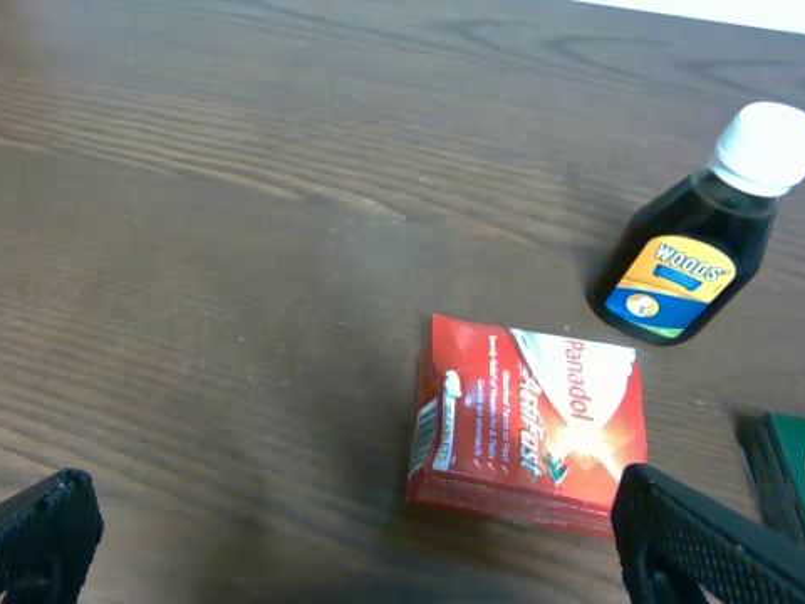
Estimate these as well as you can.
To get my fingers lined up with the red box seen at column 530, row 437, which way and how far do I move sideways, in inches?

It comes to 2.7 in to the right.

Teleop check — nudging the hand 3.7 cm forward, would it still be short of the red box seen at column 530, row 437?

Yes

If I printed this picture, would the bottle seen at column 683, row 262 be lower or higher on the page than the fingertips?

In the picture, the bottle seen at column 683, row 262 appears higher than the fingertips.

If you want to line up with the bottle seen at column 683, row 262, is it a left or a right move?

For the bottle seen at column 683, row 262, it's right.

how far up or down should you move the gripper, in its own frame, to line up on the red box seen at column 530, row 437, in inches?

The gripper should go 2.2 in down.

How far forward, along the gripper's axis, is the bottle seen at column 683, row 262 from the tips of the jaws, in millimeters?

Roughly 137 mm ahead of the tips.

